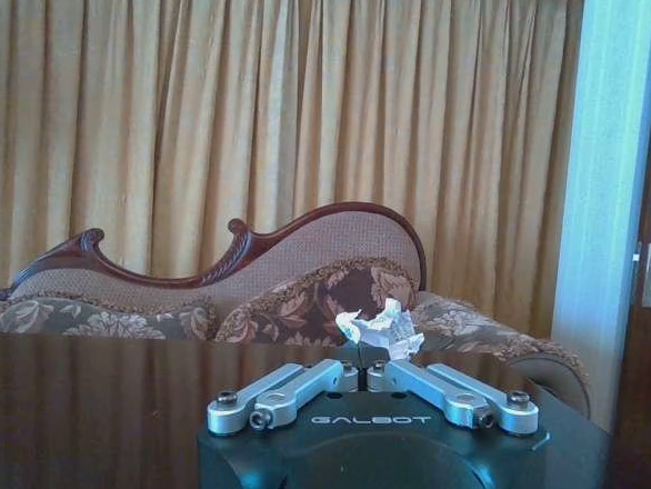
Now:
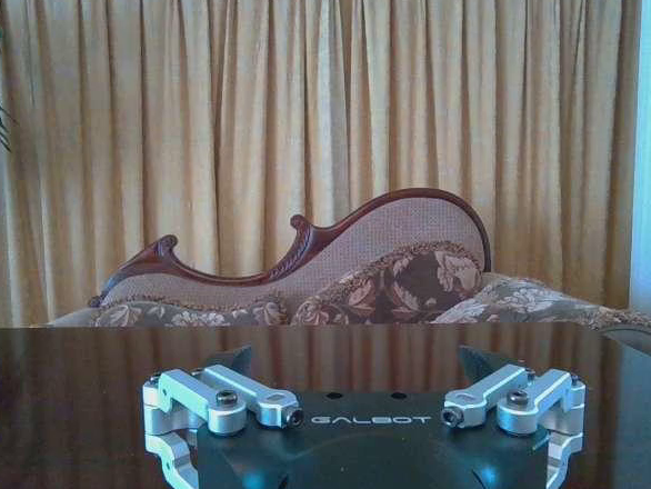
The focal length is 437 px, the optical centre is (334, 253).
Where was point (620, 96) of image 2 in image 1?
[557, 132]
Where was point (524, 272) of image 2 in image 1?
[459, 293]
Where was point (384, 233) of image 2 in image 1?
[323, 245]
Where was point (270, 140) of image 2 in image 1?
[216, 139]
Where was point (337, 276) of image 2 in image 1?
[271, 284]
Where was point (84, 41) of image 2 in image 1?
[17, 9]
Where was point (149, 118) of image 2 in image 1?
[86, 102]
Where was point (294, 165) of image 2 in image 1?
[239, 167]
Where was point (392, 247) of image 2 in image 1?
[329, 259]
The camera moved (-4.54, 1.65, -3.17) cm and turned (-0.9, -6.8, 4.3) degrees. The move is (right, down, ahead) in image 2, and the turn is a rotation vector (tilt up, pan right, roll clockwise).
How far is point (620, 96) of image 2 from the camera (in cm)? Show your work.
Match in image 1: (557, 132)
Lens distortion: small
Corrected for the turn = (557, 132) rotated by (0.9, 6.8, -4.3) degrees = (617, 96)
Parallax in x = 617 − 620 = -3 px, too small to triangulate
Depth by eye ≈ 235.0 cm
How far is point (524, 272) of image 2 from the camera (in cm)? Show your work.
Match in image 1: (459, 293)
Lens distortion: small
Corrected for the turn = (459, 293) rotated by (0.9, 6.8, -4.3) degrees = (520, 276)
Parallax in x = 520 − 524 = -4 px, too small to triangulate
Depth by eye ≈ 246.0 cm
